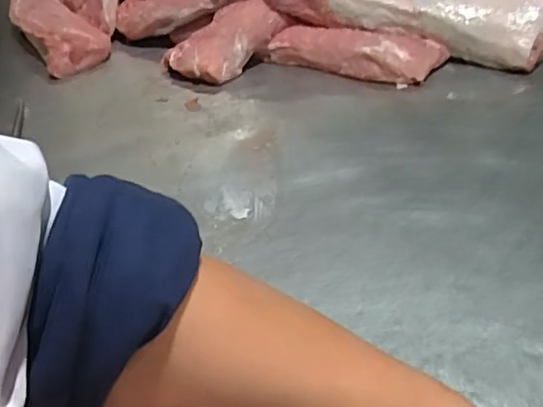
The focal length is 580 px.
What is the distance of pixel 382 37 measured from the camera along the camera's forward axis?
3.573ft

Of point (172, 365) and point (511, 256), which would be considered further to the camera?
point (511, 256)

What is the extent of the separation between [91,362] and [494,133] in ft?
2.642

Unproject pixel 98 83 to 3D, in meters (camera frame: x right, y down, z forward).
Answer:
(-0.341, -0.238, 1.139)

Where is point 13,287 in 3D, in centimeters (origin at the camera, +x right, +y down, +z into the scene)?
(-9.7, 3.2, 21.8)

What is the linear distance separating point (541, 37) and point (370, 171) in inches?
17.62

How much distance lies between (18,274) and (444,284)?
513 mm

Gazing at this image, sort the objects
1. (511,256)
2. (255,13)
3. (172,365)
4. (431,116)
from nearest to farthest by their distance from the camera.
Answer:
(172,365) → (511,256) → (431,116) → (255,13)

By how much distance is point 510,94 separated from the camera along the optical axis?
100.8cm

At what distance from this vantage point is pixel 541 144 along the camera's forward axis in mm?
864

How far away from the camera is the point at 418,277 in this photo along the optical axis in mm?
653

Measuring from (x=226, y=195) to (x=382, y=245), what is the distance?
8.73 inches

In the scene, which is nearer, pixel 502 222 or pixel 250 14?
pixel 502 222

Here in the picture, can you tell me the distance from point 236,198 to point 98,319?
1.820 ft

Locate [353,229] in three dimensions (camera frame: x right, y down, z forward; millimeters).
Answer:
(103, 33, 726)

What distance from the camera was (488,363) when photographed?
1.815 ft

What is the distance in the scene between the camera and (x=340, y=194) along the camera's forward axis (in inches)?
30.90

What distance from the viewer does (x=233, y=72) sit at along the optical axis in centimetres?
110.8

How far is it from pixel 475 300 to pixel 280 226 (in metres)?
0.245

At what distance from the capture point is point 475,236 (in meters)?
0.705

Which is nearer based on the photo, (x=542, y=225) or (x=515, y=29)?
(x=542, y=225)

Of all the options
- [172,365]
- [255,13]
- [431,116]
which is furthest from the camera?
[255,13]

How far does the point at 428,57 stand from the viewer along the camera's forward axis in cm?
104.1
